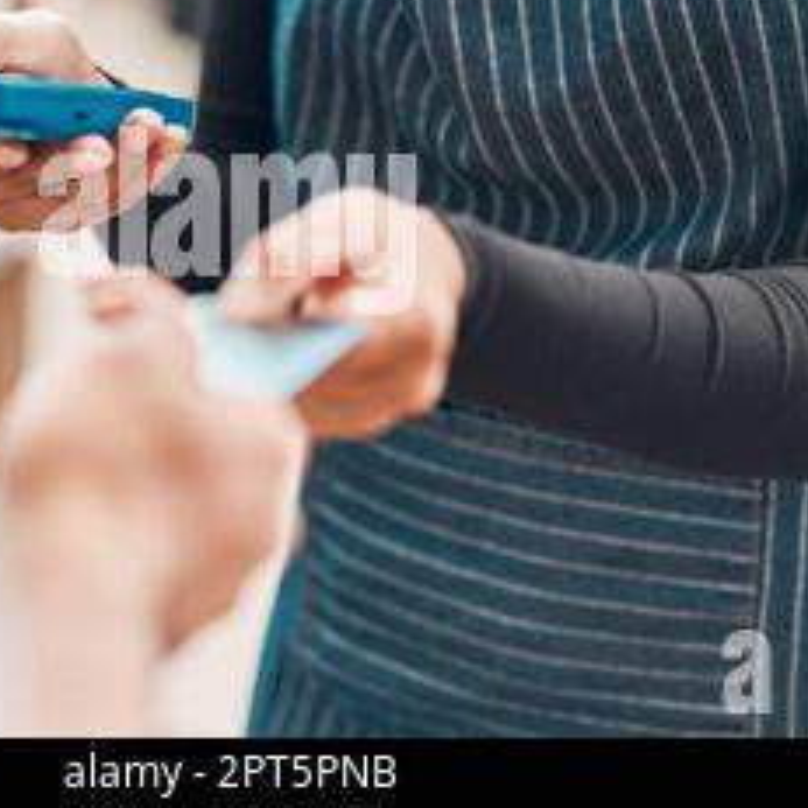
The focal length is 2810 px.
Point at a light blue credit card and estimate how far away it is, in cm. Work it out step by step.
Position in the image: (267, 355)
Edges: (201, 351), (348, 355)
Apparent size = sqrt((348 - 201)^2 + (355 - 351)^2) = 147 px
Actual size: about 5.6 cm
Distance = focal length * actual size / apparent size = 2810 * 5.6 / 147 = 107.0 cm
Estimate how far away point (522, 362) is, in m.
1.294
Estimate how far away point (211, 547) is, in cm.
101.0
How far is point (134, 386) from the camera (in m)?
1.017
